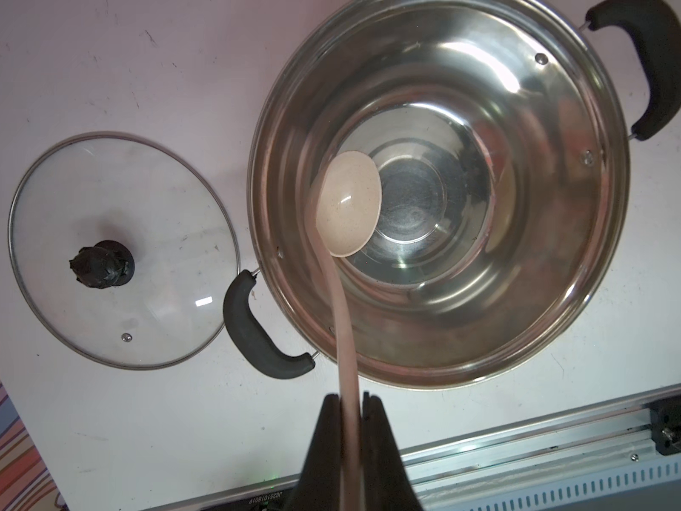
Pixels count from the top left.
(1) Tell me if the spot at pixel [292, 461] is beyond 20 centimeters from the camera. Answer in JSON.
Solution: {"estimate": true}
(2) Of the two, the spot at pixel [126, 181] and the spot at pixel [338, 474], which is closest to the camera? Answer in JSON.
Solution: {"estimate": "spot at pixel [338, 474]"}
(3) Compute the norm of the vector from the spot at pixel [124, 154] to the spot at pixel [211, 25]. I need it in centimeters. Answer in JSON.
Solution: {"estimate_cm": 15.2}
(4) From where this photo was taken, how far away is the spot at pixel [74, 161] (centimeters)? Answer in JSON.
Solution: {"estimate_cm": 31.2}
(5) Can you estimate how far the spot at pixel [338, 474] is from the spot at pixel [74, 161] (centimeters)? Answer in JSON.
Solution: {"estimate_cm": 39.4}
